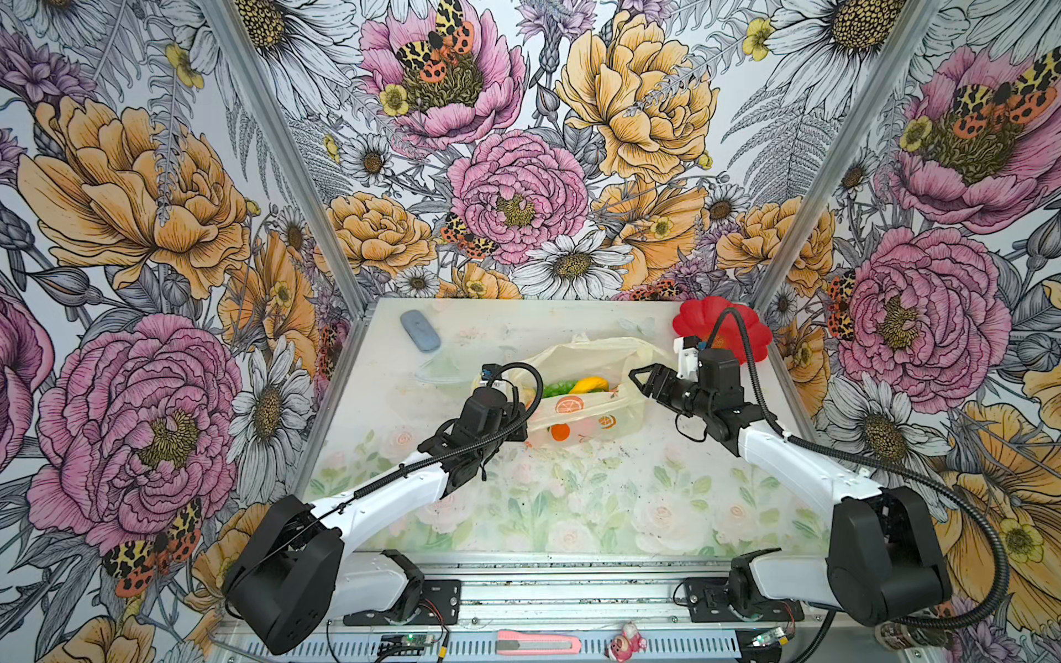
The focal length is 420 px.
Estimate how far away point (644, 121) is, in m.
0.880
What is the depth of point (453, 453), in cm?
62.6
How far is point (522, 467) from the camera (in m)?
0.919
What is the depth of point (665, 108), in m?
0.872
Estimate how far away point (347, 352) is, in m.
1.194
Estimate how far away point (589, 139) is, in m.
0.917
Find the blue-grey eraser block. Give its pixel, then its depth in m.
(421, 332), 1.130 m
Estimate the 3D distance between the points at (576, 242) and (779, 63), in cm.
55.0
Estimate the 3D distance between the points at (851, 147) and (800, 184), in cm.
12.0
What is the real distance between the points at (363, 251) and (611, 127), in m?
0.707
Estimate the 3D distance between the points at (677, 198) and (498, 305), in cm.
57.9
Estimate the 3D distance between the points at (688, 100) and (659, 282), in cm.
48.5
